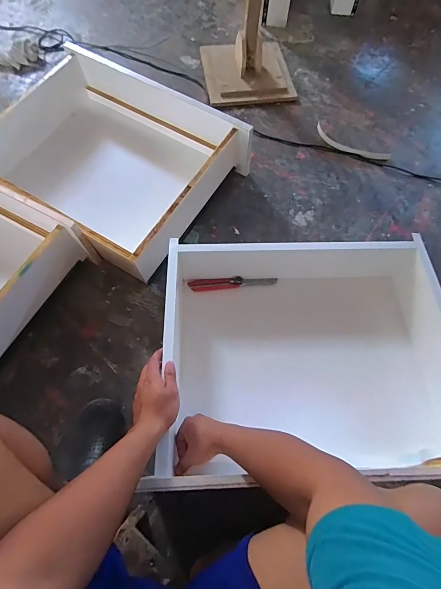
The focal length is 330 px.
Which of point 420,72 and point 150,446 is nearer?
point 150,446

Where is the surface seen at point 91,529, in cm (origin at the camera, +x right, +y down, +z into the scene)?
(-14.8, 26.8, 40.0)

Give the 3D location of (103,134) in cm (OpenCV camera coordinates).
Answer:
(-40.6, -55.9, 114.4)

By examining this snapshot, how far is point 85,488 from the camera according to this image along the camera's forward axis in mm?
428

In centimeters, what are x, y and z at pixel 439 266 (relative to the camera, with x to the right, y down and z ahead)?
(64.1, -8.5, 95.6)

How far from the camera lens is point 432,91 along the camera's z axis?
3.954ft

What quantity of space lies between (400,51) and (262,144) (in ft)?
2.613

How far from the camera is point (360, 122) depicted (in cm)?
111.7

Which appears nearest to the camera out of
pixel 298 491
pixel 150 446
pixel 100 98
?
pixel 298 491

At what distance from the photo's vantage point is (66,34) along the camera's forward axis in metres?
1.298

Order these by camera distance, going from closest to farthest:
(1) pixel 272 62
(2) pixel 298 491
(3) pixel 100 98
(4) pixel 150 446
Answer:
1. (2) pixel 298 491
2. (4) pixel 150 446
3. (3) pixel 100 98
4. (1) pixel 272 62

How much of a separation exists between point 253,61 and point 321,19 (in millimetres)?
534

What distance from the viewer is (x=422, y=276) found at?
778 mm

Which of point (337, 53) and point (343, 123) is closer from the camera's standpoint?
point (343, 123)

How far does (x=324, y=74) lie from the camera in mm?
1213

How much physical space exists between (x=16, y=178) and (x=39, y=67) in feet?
1.687

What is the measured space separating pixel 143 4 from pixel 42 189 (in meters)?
0.975

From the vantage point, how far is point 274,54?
4.054 feet

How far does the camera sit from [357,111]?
1.133m

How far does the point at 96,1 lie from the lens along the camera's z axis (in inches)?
54.55

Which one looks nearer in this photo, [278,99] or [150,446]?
[150,446]

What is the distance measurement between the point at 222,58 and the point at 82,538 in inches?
55.99

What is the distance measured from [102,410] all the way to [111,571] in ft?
0.971
